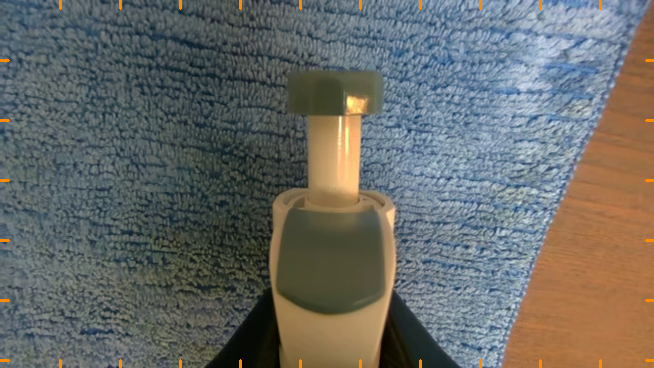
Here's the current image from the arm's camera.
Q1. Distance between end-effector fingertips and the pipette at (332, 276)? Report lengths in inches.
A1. roughly 1.4 inches

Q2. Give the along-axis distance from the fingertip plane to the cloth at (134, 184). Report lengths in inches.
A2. roughly 0.7 inches

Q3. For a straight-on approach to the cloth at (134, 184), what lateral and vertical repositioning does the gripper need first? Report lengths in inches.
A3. left: 2.3 inches / up: 1.2 inches

